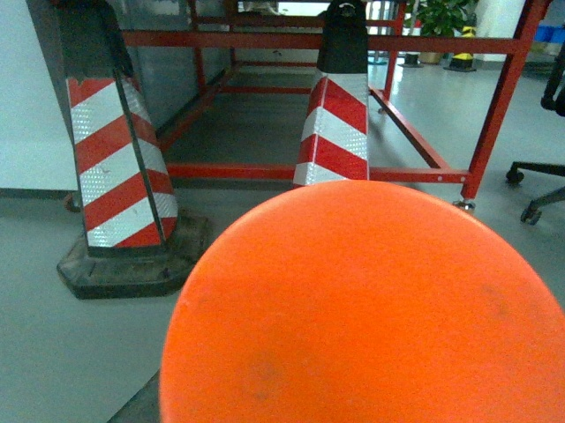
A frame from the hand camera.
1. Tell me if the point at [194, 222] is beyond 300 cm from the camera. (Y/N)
N
